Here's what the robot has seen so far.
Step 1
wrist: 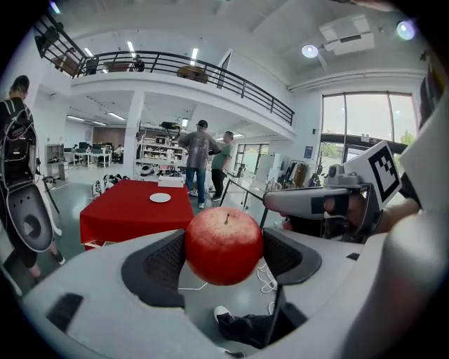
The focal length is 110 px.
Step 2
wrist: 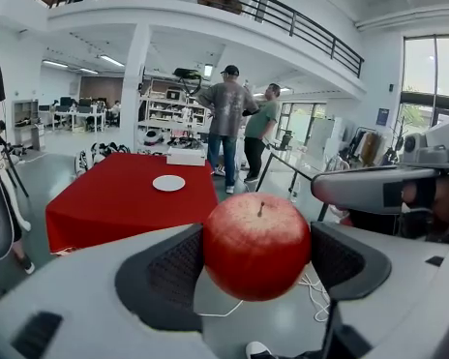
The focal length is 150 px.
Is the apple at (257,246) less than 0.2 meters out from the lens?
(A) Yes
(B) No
A
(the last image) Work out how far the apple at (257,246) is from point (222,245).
0.02 meters.
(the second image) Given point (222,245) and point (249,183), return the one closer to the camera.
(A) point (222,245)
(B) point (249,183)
A
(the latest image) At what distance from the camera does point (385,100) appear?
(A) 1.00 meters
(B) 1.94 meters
B
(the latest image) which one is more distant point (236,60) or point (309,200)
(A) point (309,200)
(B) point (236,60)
B
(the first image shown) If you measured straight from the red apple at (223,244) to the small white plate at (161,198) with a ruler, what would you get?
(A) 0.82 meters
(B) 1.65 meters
A
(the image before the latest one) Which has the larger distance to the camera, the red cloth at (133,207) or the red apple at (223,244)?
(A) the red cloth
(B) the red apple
A
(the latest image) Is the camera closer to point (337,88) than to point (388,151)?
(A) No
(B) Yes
A
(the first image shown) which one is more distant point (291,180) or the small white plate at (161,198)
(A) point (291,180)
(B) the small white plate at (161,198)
A
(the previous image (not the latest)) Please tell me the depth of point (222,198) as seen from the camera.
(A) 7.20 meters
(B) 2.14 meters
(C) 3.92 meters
B
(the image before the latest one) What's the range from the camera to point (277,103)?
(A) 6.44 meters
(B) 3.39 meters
B
